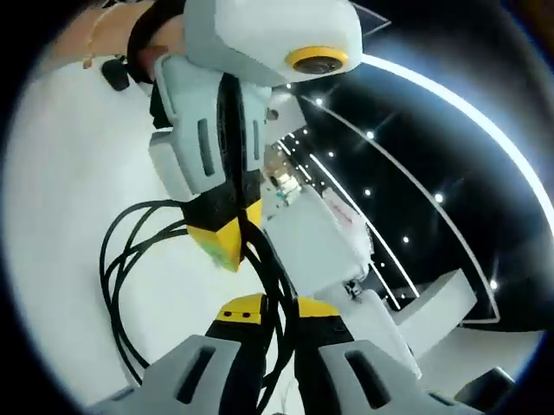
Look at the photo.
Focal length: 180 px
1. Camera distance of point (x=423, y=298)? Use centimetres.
201.5
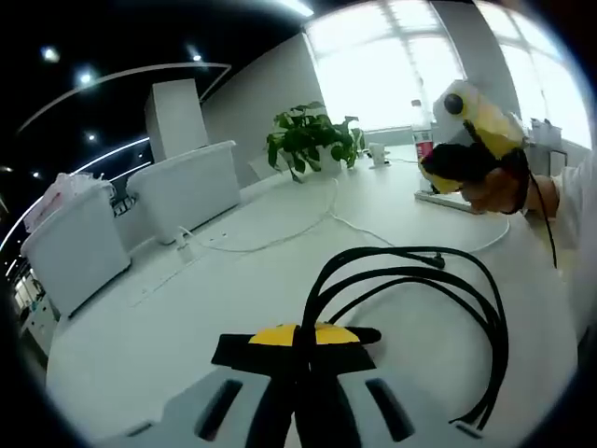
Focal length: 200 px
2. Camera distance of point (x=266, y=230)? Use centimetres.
40.0
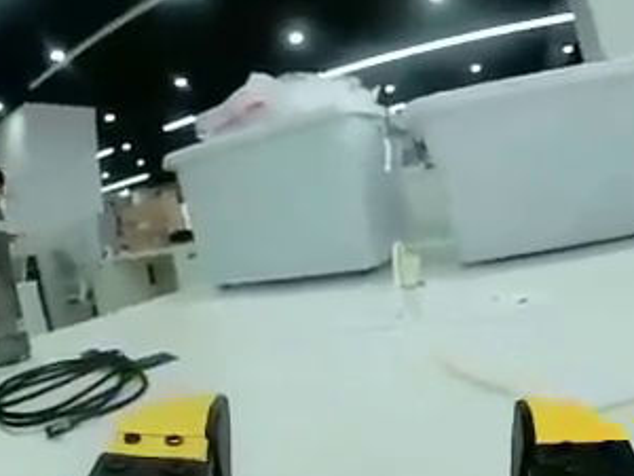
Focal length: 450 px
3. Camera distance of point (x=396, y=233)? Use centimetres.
81.7
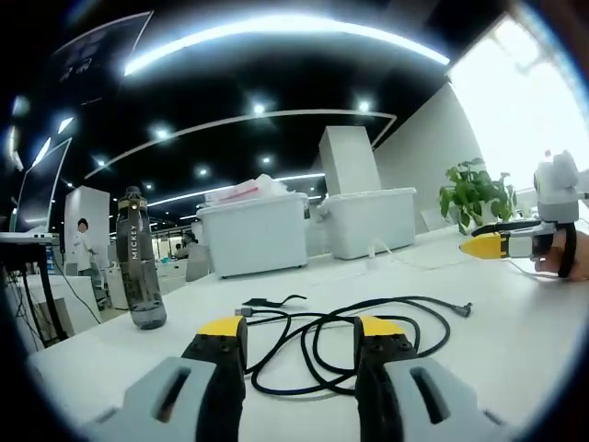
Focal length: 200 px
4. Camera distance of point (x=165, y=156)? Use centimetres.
314.4
